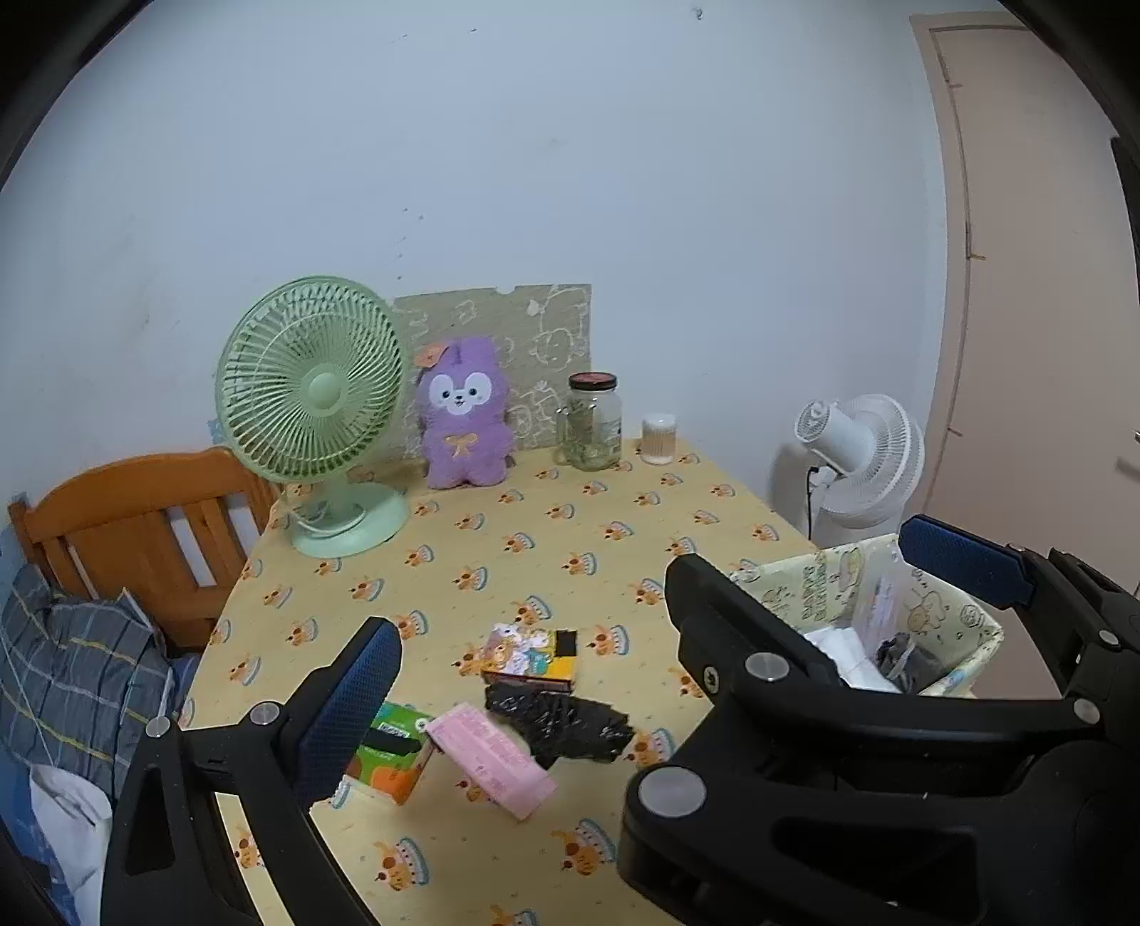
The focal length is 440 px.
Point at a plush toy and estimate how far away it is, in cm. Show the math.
Location: (461, 393)
Edge pixels: (421, 417), (505, 408)
Span in pixels = sqrt((505 - 421)^2 + (417 - 408)^2) = 84 px
Physical span: about 12.5 cm
Depth = focal length * physical span / span in pixels = 440 * 12.5 / 84 = 65.5 cm
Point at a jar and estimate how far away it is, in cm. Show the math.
Location: (591, 413)
Edge pixels: (589, 372), (589, 471)
Span in pixels = 471 - 372 = 99 px
Physical span: about 15.1 cm
Depth = focal length * physical span / span in pixels = 440 * 15.1 / 99 = 67.1 cm
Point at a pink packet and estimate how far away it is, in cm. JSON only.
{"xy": [512, 779], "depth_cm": 24.3}
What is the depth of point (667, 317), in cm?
71.5
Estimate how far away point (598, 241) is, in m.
0.62
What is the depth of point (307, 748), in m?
0.06
